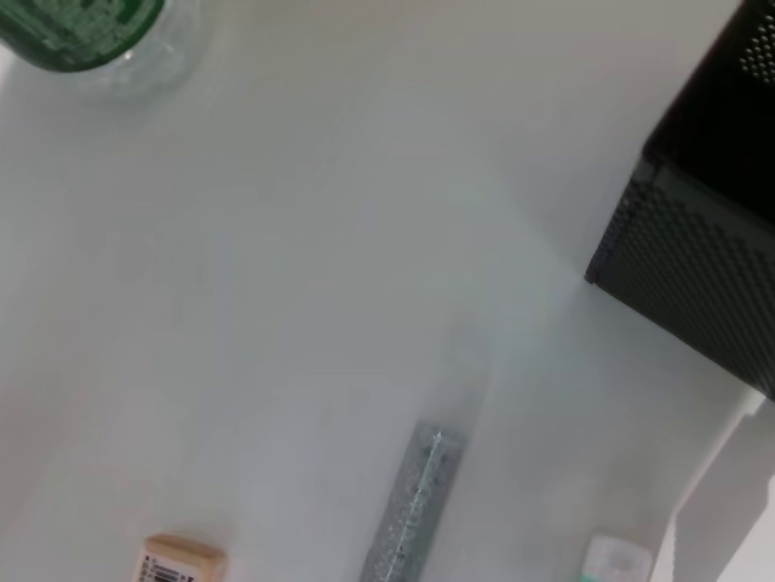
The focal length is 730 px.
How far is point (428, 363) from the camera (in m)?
0.21
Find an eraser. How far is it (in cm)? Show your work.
Position in the image: (183, 564)
Edge pixels: (139, 557), (227, 557)
Size in the image = 227 - 139 = 88 px
Actual size ≈ 2.4 cm
Depth = focal length · actual size / size in the image = 730 · 2.4 / 88 = 19.9 cm
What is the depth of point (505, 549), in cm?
20.0
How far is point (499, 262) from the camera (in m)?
0.21
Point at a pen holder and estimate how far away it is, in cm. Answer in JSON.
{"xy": [702, 232], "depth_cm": 11.4}
